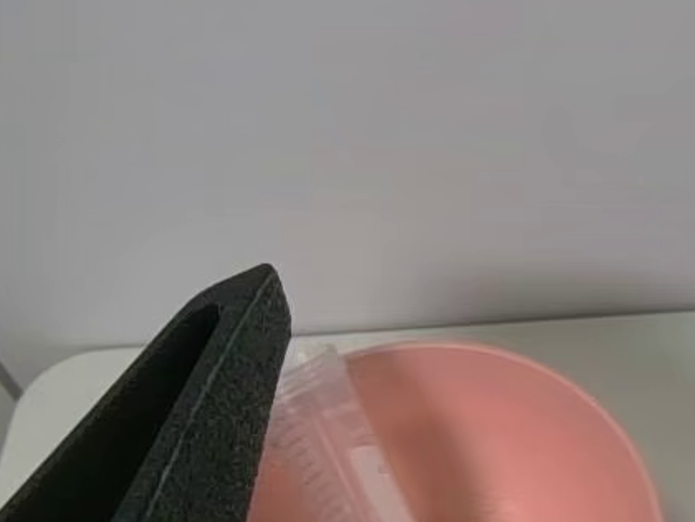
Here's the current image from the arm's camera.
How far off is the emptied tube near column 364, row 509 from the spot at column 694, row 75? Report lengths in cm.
My estimate is 17.9 centimeters.
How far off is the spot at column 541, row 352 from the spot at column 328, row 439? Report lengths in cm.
My estimate is 12.9 centimeters.
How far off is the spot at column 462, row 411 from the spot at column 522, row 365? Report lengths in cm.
My estimate is 3.5 centimeters.
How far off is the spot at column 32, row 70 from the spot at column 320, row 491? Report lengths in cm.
My estimate is 15.8 centimeters.
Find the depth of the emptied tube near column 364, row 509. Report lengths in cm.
About 34.8 centimeters.
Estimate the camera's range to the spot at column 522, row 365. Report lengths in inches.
About 13.7 inches from the camera.
